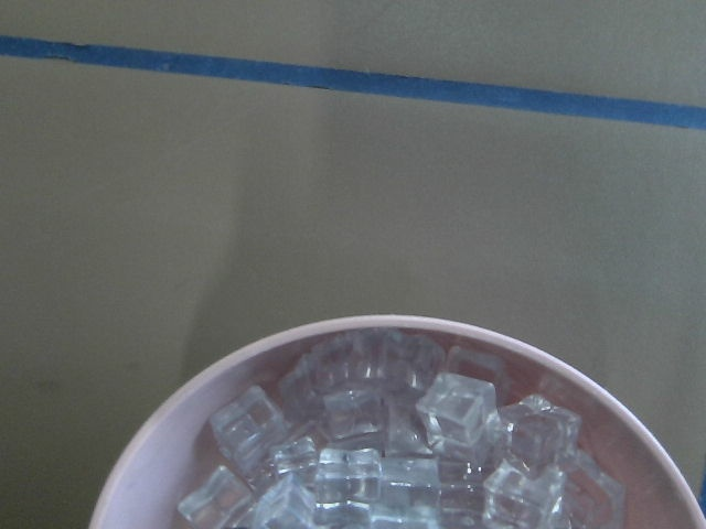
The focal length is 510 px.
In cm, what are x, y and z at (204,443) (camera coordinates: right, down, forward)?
(-6.2, 7.5, 21.1)

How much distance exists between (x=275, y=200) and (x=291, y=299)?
50 mm

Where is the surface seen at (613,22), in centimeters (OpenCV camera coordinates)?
(12.1, -11.2, 23.7)

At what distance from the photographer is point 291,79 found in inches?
9.86

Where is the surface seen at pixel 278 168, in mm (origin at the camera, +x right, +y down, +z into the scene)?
(-38, -47, 253)

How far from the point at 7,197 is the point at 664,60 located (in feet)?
1.091

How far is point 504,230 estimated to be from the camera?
0.246 m

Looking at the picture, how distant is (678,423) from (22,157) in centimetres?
35.5

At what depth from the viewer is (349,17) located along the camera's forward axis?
247mm

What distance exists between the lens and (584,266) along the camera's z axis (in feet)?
0.801

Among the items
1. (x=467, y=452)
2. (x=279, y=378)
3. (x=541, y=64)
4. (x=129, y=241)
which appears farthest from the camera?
(x=129, y=241)

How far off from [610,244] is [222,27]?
8.51 inches

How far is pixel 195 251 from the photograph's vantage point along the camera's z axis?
259 millimetres

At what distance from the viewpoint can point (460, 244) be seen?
0.248 metres

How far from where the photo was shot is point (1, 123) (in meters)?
0.264

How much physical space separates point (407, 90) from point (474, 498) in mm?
182

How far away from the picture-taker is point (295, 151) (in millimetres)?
252

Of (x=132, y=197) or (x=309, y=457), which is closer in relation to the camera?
(x=309, y=457)

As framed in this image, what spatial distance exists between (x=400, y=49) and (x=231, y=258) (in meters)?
0.132

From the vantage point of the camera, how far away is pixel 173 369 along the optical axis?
0.263m

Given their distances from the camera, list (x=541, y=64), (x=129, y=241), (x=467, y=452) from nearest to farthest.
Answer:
(x=467, y=452), (x=541, y=64), (x=129, y=241)

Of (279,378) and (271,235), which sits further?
(271,235)
